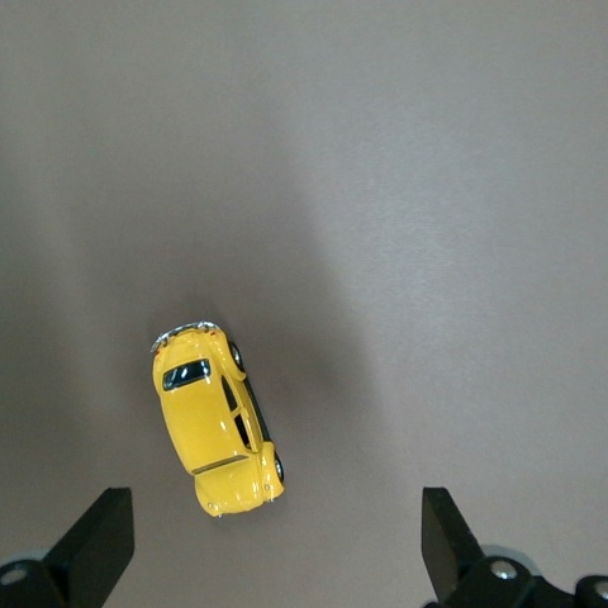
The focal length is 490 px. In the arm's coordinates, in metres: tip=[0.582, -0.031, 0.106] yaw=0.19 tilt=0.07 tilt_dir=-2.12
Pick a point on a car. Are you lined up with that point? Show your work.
Car: pixel (217, 418)
Going straight down, the gripper lands at: (302, 388)
Gap right in the picture ≈ -0.042 m
Gap up in the picture ≈ -0.004 m
Picture right, in the arm's axes = (cos(yaw), sin(yaw)) = (cos(0.19), sin(0.19)) = (0.982, 0.189)
Picture up, in the arm's axes = (-sin(yaw), cos(yaw)) = (-0.189, 0.982)
Move = gap right × picture right + gap up × picture up = -0.042 × (0.982, 0.189) + (-0.004) × (-0.189, 0.982) = (-0.040, -0.012) m
Goal = tip + move = (0.582, -0.031) + (-0.040, -0.012) = (0.542, -0.043) m
Distance to move = √((-0.040)² + (-0.012)²) = 0.042 m
Lined up (within 0.02 m)? 0.042 ≥ 0.02, so no
